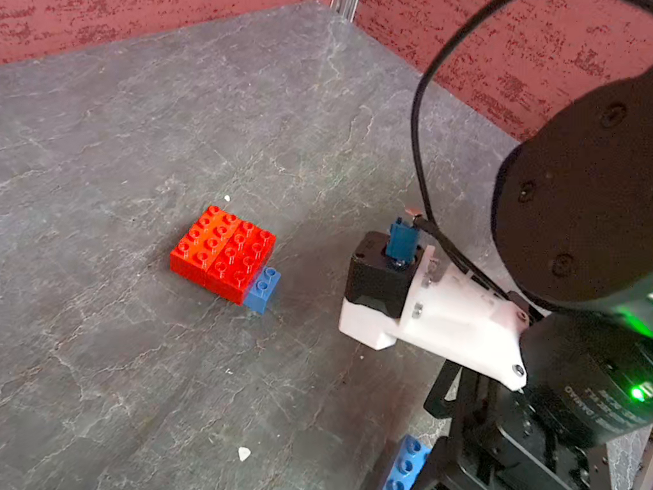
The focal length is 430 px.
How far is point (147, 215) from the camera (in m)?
0.397
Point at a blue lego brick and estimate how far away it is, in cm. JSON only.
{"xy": [262, 288], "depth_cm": 35.8}
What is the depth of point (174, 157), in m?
0.450
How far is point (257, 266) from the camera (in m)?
0.356
